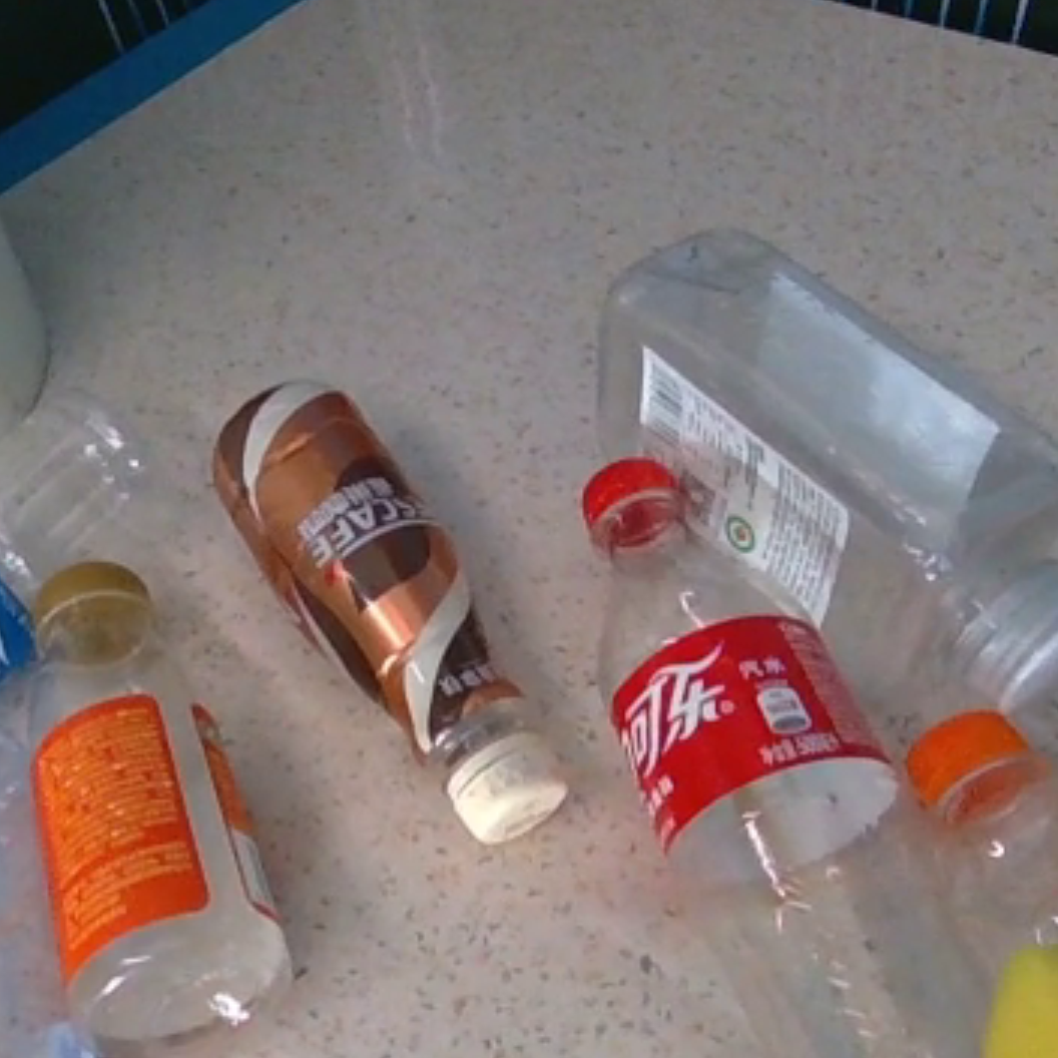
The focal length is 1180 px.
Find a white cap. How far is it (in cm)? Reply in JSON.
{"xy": [509, 785], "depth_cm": 32.7}
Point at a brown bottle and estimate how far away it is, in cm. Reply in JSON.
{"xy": [335, 527], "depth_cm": 36.1}
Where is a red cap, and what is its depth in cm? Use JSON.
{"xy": [629, 476], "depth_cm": 36.5}
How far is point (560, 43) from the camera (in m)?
0.619
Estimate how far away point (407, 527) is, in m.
0.361
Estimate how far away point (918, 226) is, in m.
0.476
